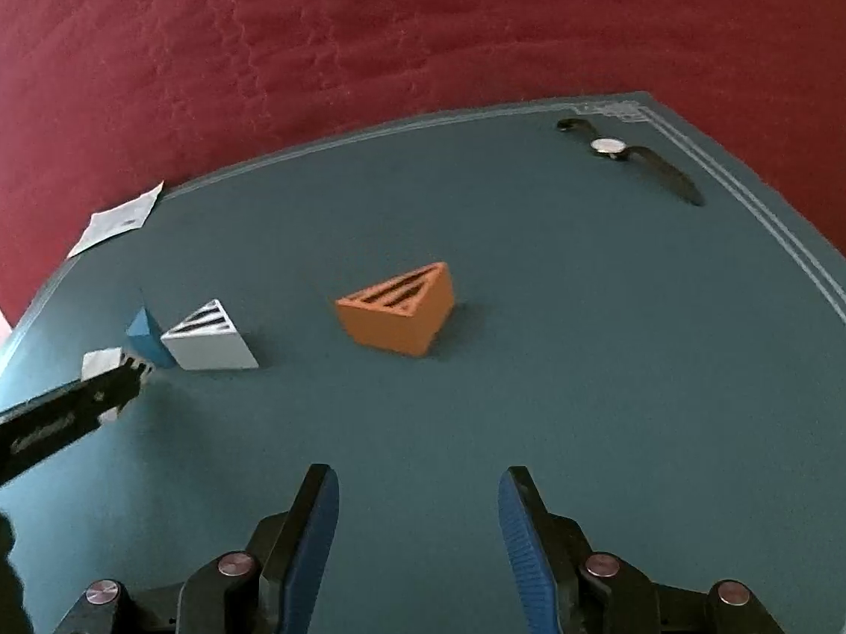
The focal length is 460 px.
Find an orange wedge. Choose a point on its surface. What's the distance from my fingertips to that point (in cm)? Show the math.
Where the fingertips would meet: pixel (420, 484), depth ≈ 12.9 cm
Orange wedge: pixel (399, 314), depth ≈ 20.7 cm
Ahead = object depth − fingertip depth = 20.7 − 12.9 = 7.8 cm
Right of the fingertips ≈ -0.9 cm
Down from the fingertips ≈ -5.6 cm
Total distance = √(ahead² + right² + down²) = √(7.8² + (-0.9)² + (-5.6)²) = 9.6 cm
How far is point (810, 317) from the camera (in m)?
0.188
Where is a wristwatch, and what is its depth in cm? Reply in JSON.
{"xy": [626, 152], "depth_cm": 32.5}
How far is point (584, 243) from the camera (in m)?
0.264
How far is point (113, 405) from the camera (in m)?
0.191
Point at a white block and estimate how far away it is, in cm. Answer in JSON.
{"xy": [100, 364], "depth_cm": 21.0}
